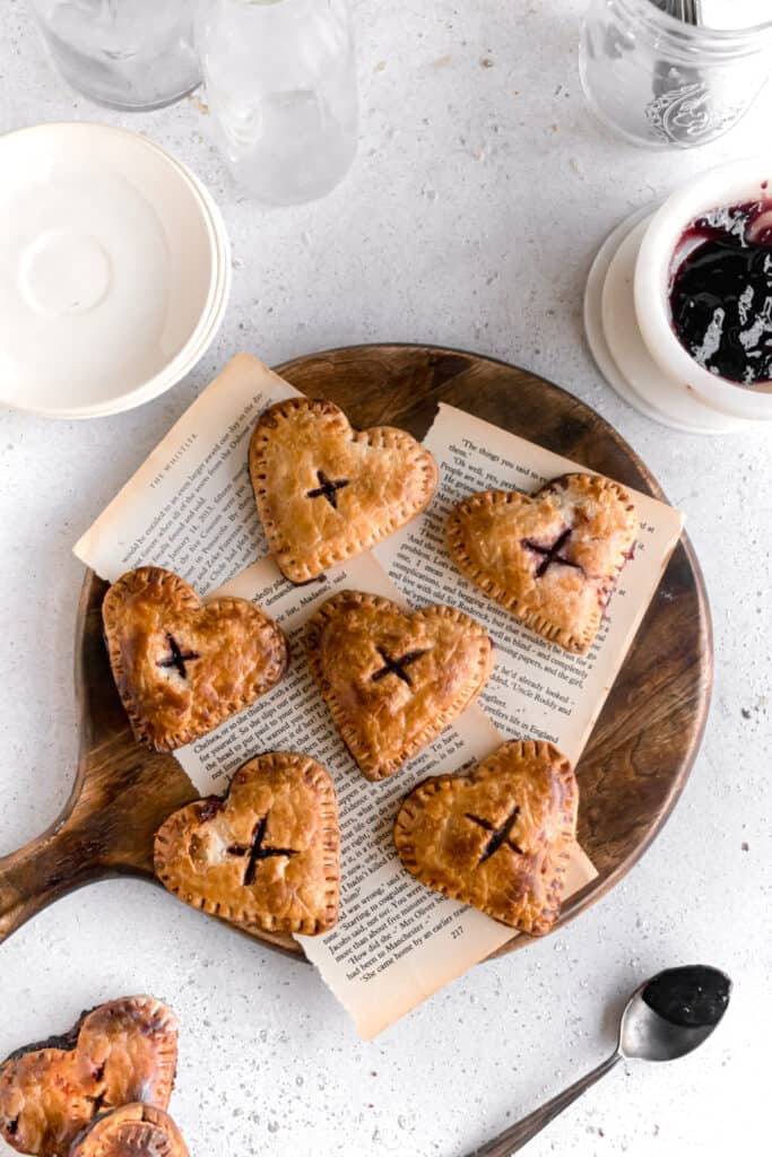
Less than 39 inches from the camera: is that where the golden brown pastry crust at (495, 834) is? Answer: yep
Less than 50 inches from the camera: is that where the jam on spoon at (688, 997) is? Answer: yep
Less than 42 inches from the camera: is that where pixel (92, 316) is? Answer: yep
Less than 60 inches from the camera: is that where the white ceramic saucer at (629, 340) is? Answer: yep
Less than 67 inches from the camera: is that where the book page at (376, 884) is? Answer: yep
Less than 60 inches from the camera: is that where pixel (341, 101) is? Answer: yep
